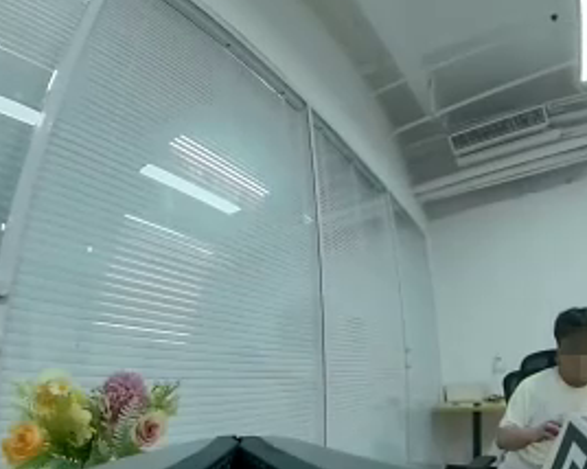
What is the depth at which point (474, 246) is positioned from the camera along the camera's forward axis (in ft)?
10.816

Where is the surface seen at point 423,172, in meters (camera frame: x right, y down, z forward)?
(1.435, -0.698, 3.640)

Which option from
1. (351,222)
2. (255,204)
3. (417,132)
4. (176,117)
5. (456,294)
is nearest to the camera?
(176,117)

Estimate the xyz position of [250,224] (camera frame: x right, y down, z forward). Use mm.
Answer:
(-138, -34, 1074)

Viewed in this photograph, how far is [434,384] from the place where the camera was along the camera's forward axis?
268.5cm

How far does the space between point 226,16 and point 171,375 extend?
4.589 feet

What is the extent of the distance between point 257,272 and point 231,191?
0.272 m

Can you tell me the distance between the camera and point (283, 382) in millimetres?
999

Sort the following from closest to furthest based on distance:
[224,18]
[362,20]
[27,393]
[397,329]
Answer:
1. [27,393]
2. [224,18]
3. [397,329]
4. [362,20]

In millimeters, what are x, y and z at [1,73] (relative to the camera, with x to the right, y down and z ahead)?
(-590, -369, 508)

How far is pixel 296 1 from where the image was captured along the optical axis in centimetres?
215.8

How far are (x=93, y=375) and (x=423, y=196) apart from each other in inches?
140.76

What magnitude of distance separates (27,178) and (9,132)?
0.113 meters

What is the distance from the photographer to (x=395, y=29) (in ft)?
8.358

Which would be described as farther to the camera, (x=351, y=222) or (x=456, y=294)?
(x=456, y=294)

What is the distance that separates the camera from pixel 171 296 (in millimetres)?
737

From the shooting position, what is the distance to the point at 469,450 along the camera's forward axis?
252.4cm

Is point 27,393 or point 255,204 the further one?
point 255,204

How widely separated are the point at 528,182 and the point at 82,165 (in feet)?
12.875

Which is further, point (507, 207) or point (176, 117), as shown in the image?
point (507, 207)

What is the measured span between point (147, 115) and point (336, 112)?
1.423 m

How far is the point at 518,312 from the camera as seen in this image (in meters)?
2.870

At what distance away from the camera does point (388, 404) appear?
5.588ft
